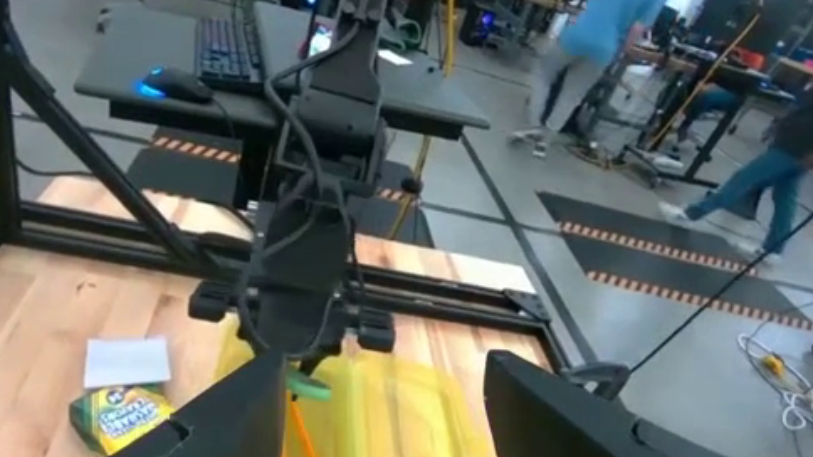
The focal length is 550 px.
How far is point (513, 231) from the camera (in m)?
3.001
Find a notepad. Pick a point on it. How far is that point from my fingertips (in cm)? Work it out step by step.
Where the fingertips would meet: at (392, 368), depth: about 10.9 cm
Notepad: at (126, 360), depth: about 53.4 cm
Forward = object depth - fingertip depth = 53.4 - 10.9 = 42.5 cm
Right of the fingertips: about -22.0 cm
Down from the fingertips: about 6.4 cm
Straight-line distance = sqrt(forward^2 + right^2 + down^2) = sqrt(42.5^2 + (-22.0)^2 + 6.4^2) = 48.3 cm
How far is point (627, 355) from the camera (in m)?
2.316
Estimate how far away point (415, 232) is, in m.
2.693
